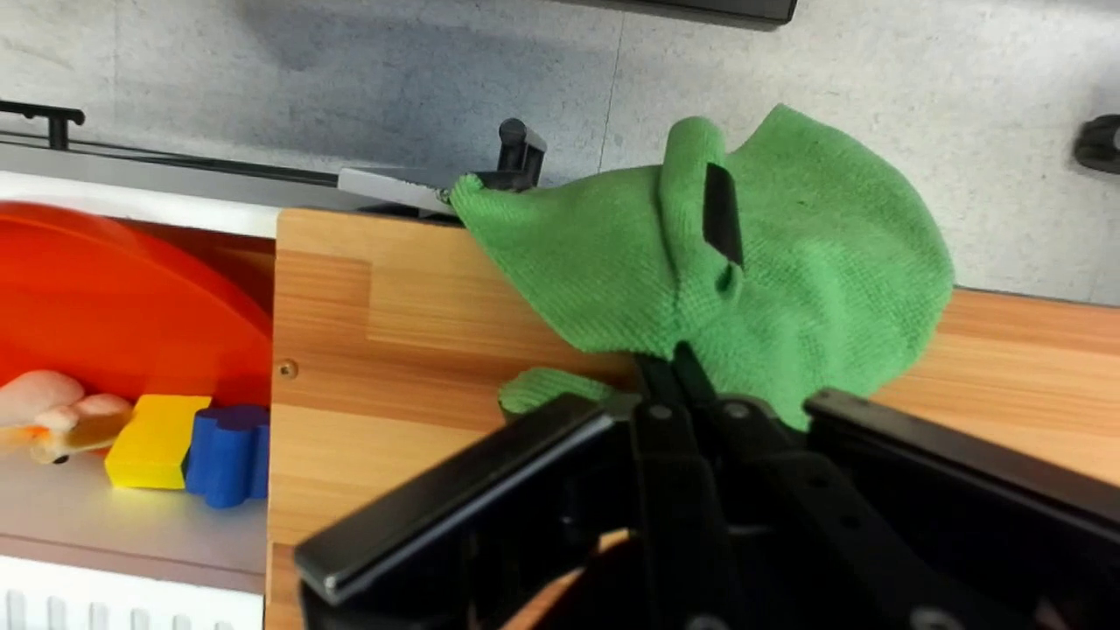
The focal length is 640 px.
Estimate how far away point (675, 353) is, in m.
0.161
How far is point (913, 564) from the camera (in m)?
0.077
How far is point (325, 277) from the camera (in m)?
0.239
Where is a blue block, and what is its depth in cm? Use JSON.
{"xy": [227, 460], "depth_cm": 31.2}
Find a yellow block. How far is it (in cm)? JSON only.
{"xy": [145, 458], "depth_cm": 32.0}
